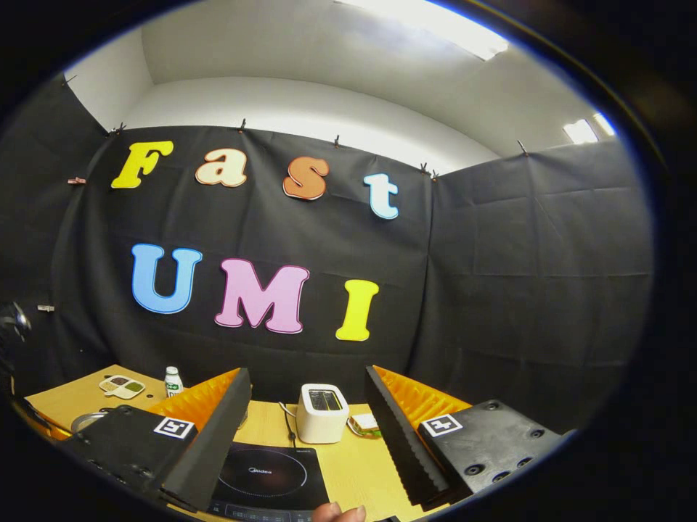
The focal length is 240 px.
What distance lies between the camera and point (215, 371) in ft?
2.570

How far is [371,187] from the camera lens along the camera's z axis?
1.206 metres

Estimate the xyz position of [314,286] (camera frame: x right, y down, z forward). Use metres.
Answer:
(-0.144, 0.123, 0.996)

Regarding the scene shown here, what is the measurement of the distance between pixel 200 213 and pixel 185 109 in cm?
88.7

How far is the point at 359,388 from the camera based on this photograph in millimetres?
993

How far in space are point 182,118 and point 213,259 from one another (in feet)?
3.444

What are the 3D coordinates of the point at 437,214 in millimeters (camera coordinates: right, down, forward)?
(547, -312, 1330)

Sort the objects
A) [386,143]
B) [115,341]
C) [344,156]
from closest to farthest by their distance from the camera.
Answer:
[115,341] → [344,156] → [386,143]

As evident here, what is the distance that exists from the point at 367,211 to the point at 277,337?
31.65 inches

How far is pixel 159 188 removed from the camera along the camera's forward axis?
769 mm

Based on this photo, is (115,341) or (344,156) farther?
(344,156)

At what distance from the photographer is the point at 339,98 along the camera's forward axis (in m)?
1.486

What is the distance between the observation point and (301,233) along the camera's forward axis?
101.7cm

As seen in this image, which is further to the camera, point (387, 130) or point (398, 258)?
point (387, 130)

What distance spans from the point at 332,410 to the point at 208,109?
5.860ft

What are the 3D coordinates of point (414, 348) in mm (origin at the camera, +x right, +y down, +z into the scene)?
(364, 508, 1120)

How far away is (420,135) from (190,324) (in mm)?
2297

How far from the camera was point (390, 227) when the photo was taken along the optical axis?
1197 millimetres

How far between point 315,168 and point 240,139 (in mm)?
454

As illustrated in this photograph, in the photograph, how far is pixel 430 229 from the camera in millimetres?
1318

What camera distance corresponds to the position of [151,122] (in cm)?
75.7

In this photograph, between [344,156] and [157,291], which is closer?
[157,291]

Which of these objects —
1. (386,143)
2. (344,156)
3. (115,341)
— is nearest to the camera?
(115,341)
